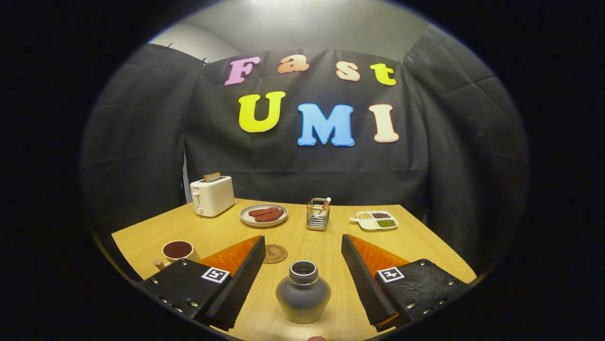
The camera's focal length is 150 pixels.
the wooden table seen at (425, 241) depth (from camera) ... 34.0 centimetres.
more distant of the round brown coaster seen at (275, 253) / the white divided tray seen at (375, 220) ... The white divided tray.
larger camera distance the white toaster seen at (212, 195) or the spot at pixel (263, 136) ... The spot at pixel (263, 136).
